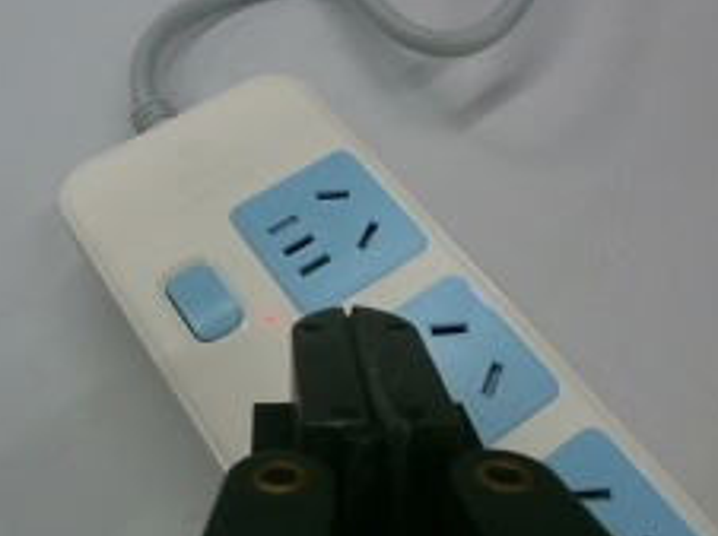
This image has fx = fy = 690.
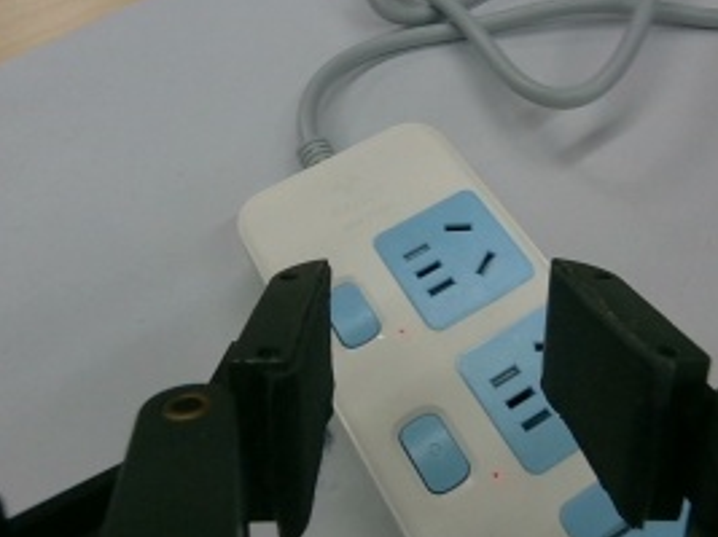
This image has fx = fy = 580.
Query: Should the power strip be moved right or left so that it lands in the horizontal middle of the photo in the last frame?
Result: left
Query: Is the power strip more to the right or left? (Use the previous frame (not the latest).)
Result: left
